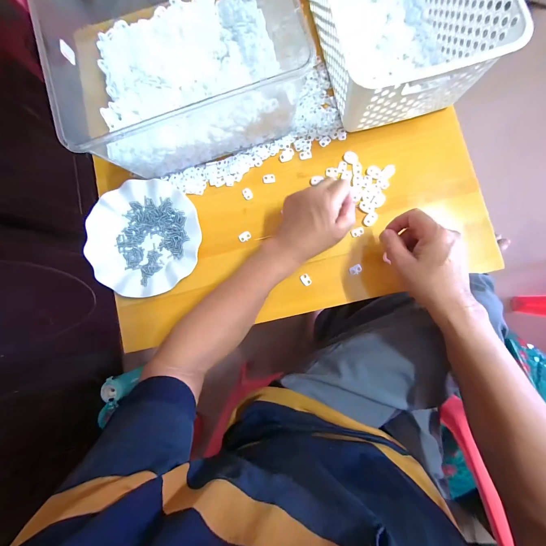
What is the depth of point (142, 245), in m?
0.394
